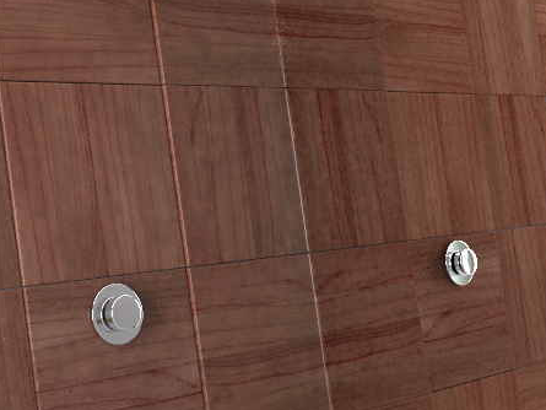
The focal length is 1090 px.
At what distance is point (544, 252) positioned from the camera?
1691 mm

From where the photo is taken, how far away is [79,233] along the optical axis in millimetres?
1723

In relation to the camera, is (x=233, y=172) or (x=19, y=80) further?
(x=233, y=172)

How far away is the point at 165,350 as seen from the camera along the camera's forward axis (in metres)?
1.80

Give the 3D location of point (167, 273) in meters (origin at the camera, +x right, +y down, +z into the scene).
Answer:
(-0.18, 0.11, 1.83)

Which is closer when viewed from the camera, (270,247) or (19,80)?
(19,80)

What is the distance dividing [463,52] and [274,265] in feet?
1.70

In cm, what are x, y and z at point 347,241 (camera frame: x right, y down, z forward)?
(14, 7, 199)

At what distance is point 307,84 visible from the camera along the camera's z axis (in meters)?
2.04

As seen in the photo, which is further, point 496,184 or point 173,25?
point 173,25

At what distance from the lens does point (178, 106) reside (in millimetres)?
1891

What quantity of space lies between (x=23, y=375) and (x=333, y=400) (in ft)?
2.12

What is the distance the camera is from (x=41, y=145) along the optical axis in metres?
1.70

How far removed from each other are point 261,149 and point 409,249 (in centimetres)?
34

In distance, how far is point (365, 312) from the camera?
1.97 m

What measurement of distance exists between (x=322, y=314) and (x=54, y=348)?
0.57 metres

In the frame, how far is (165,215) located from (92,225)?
0.15m

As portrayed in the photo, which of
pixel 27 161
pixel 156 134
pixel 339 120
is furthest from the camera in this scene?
pixel 339 120

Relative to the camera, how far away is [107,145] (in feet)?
5.86

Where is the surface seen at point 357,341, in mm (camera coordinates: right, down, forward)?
(155, 250, 1984)

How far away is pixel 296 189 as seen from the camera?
2058mm

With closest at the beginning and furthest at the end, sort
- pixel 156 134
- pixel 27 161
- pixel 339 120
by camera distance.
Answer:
pixel 27 161 → pixel 156 134 → pixel 339 120

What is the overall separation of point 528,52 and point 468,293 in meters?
0.41
